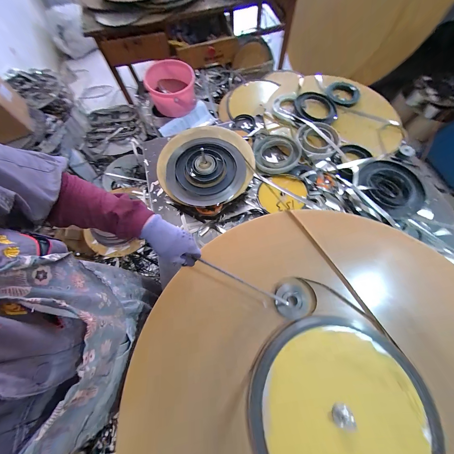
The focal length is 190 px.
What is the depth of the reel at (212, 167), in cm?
56.5
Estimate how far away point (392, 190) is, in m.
0.542
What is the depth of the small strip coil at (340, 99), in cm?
72.7
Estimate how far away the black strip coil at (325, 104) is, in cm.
68.9
